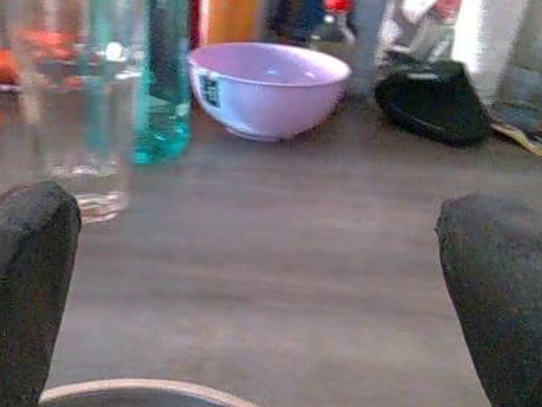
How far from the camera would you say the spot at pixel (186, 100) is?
Along the camera's viewing axis, the spot at pixel (186, 100) is 0.425m out.
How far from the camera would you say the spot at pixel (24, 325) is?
Along the camera's viewing axis, the spot at pixel (24, 325) is 0.072m out.
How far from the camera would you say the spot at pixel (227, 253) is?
Along the camera's viewing axis, the spot at pixel (227, 253) is 0.319m out.
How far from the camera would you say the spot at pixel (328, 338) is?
Along the camera's viewing axis, the spot at pixel (328, 338) is 0.263m out.
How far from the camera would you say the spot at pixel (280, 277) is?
Along the camera's viewing axis, the spot at pixel (280, 277) is 0.304m out.
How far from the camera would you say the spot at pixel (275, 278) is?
Along the camera's viewing axis, the spot at pixel (275, 278) is 0.302m out.
